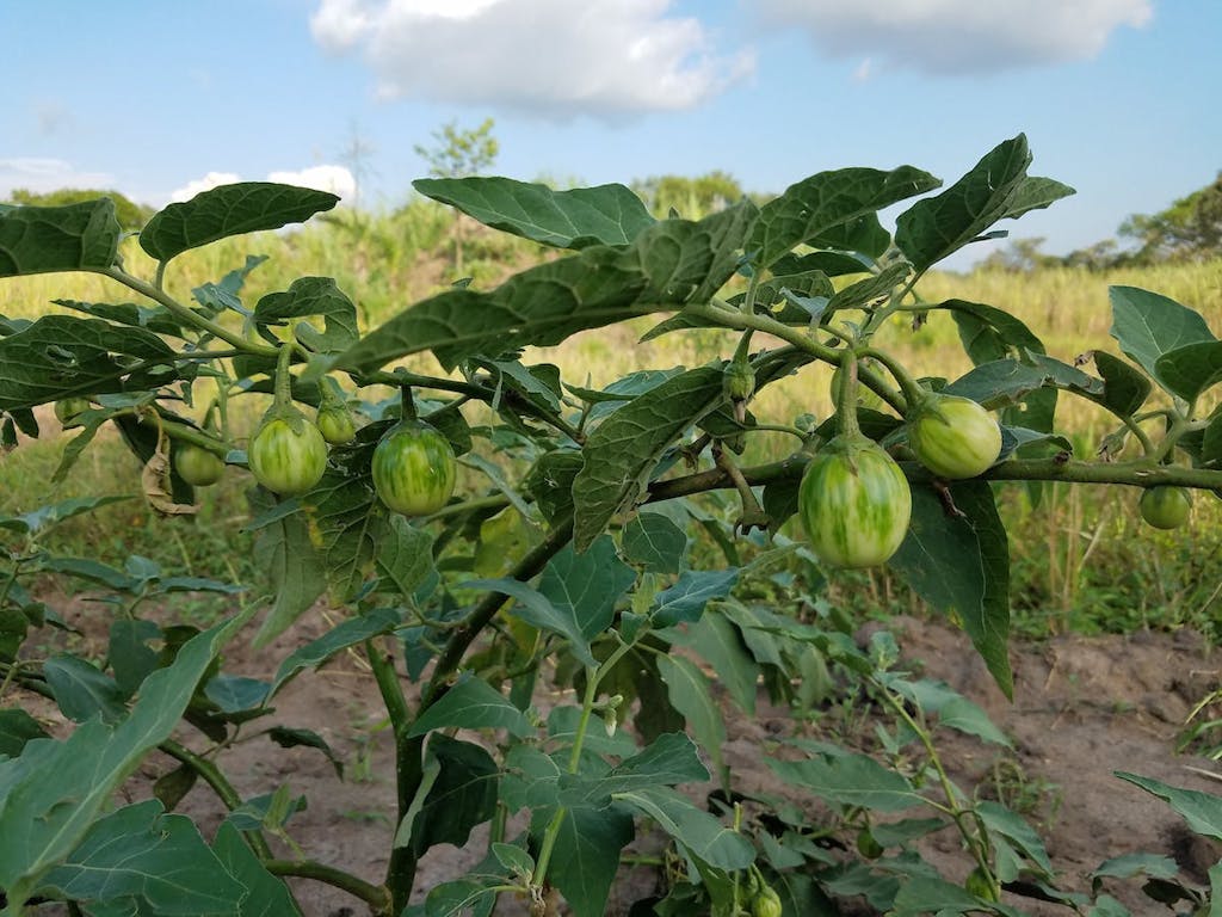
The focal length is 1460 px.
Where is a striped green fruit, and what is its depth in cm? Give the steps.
Position in the image: (855, 503)
Opposite edges: (849, 437), (861, 566)
Apparent size = √((861 - 849)² + (566 - 437)²) = 130 px
Real size ≈ 5.2 cm
Distance from the camera = focal length · real size / apparent size = 1460 · 5.2 / 130 = 58.4 cm
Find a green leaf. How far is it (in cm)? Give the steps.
Position in the image: (567, 294)
Opposite edges: (337, 363), (740, 242)
Apparent size = √((740 - 337)² + (363 - 242)²) = 421 px
Real size ≈ 14.5 cm
Distance from the camera = focal length · real size / apparent size = 1460 · 14.5 / 421 = 50.3 cm
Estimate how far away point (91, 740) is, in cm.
53.7
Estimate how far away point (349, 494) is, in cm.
76.5
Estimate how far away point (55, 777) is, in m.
0.531
